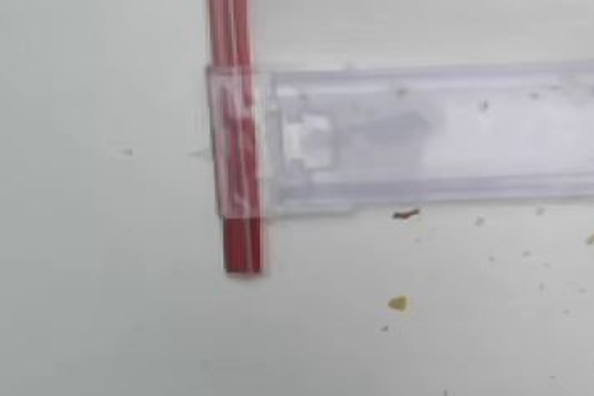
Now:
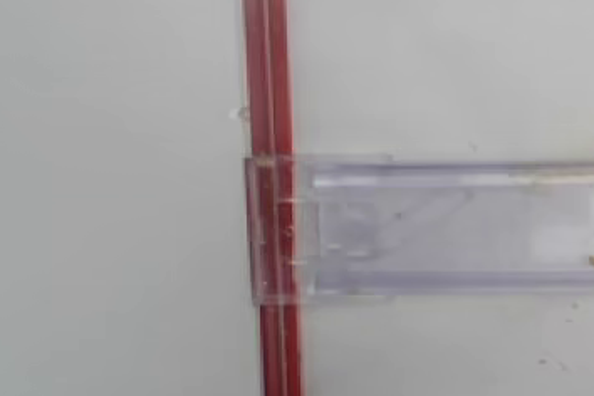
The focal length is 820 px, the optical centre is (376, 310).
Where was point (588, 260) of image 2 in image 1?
out of view
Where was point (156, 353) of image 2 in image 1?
out of view
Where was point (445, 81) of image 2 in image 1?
out of view
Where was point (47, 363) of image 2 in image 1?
out of view
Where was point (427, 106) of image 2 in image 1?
out of view
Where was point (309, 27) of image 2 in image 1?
out of view
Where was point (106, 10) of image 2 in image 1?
out of view
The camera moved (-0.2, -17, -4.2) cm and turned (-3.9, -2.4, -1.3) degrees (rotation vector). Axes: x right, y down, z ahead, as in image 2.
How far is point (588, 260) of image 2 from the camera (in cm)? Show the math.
Same point in image 1: out of view, so can't triangulate
Estimated depth ≈ 21.6 cm
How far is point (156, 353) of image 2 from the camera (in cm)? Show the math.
Same point in image 1: out of view, so can't triangulate
Estimated depth ≈ 23.0 cm
